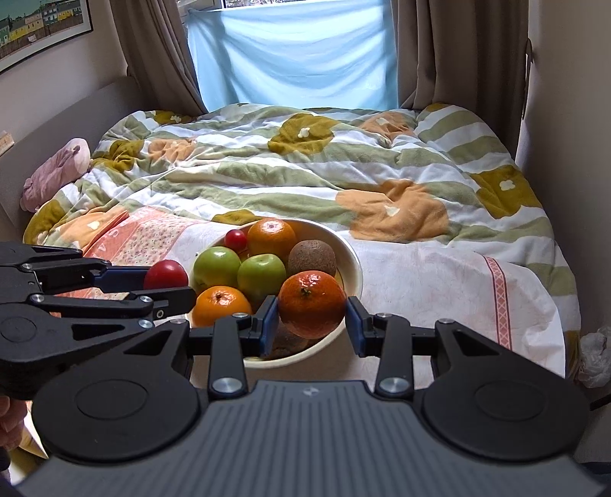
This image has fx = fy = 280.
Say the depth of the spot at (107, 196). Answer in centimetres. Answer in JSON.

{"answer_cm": 90.8}

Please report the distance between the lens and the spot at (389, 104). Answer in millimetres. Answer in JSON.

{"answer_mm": 1342}

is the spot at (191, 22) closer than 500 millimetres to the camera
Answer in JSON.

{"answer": false}

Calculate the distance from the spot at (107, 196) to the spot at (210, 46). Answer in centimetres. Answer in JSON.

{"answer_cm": 106.7}

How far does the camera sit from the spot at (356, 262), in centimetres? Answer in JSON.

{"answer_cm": 30.3}

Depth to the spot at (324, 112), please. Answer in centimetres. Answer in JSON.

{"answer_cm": 120.2}

